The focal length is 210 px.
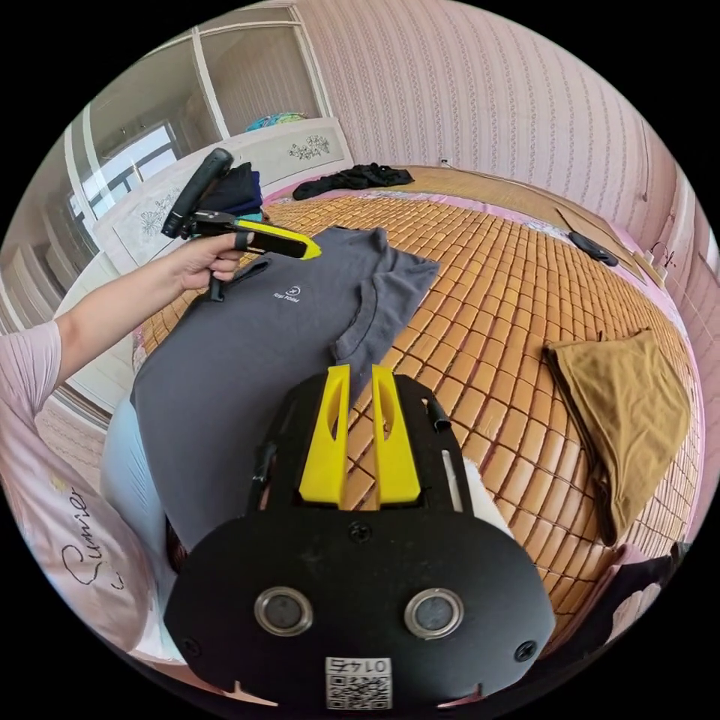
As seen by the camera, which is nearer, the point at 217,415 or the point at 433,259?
the point at 217,415

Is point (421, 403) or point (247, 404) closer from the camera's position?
point (421, 403)

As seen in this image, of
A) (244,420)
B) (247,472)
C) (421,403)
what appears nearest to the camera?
(421,403)

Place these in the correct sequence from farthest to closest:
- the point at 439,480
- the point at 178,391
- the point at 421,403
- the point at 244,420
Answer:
the point at 178,391, the point at 244,420, the point at 421,403, the point at 439,480

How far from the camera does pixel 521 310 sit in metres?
0.220

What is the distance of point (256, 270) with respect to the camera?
37.3cm

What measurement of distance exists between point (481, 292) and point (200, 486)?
0.408 metres

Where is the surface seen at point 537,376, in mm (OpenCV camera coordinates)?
(179, 9, 170)

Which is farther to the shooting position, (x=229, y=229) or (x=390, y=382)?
(x=229, y=229)

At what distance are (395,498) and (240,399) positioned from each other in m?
0.213

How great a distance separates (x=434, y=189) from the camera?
57.4 cm

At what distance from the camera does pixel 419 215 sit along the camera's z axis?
41.7 centimetres

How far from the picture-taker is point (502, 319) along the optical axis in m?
0.219

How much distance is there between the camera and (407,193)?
1.875 feet

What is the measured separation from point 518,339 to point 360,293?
210 millimetres

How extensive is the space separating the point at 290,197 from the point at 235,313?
3.163ft

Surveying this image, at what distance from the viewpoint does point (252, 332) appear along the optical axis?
10.68 inches

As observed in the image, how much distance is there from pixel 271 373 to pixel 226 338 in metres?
0.121

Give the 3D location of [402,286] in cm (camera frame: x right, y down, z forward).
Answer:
(5.3, -10.7, 26.2)

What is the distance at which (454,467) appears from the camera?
65 mm

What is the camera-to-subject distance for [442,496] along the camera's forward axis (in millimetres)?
56

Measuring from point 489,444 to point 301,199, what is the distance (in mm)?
1098

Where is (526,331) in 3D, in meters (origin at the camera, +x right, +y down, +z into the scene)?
(0.197, -0.045, 0.203)
